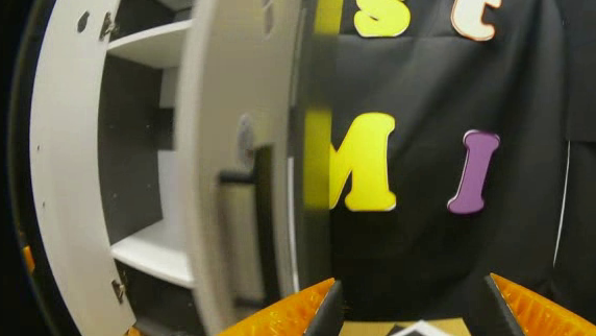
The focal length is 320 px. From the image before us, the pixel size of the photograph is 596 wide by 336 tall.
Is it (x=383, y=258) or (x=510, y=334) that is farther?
(x=383, y=258)

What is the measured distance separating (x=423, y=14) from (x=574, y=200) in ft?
2.828

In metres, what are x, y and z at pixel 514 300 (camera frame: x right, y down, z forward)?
(0.085, 0.065, 0.098)

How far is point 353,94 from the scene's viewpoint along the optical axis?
0.897 m

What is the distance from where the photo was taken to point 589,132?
0.642m

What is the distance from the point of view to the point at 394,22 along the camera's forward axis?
2.775 feet

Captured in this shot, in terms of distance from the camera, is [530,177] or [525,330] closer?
[525,330]

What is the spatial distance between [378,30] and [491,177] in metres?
0.626

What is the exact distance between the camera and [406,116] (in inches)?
33.59

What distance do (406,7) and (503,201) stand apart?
0.776 m

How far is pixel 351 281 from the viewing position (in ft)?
3.034

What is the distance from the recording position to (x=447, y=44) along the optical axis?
812 millimetres

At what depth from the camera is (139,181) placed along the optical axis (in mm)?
708

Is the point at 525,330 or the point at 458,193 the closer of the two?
the point at 525,330

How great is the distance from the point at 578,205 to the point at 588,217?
0.203 ft

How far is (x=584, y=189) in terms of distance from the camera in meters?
0.673

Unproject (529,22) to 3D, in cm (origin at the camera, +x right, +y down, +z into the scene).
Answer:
(72.7, -59.3, 74.0)

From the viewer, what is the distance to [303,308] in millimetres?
128

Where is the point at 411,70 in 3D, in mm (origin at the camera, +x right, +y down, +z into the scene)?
(318, -333, 856)

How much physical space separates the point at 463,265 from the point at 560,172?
1.614ft

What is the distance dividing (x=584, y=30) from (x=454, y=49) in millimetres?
487
